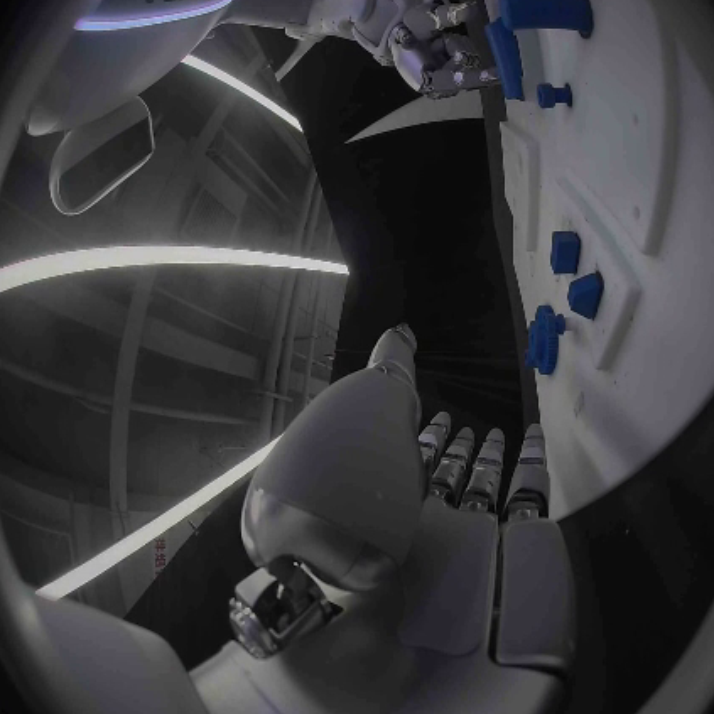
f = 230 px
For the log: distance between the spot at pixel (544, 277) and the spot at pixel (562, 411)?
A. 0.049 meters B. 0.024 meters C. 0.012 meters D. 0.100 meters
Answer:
D.
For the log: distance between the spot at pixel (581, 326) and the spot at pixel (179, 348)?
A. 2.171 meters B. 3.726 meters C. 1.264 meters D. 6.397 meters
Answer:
A.
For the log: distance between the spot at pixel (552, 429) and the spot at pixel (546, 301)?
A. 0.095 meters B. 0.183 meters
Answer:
A.
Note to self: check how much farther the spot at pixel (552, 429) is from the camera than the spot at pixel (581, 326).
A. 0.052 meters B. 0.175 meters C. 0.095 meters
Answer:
A.
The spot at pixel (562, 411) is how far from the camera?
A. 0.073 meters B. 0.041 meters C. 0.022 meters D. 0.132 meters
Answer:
D.
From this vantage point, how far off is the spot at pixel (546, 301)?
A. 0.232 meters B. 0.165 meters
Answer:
B.
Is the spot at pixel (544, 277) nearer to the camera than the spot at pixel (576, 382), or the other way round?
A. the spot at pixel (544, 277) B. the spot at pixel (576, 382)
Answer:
B.
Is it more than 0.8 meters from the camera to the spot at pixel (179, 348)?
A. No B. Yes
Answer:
B.
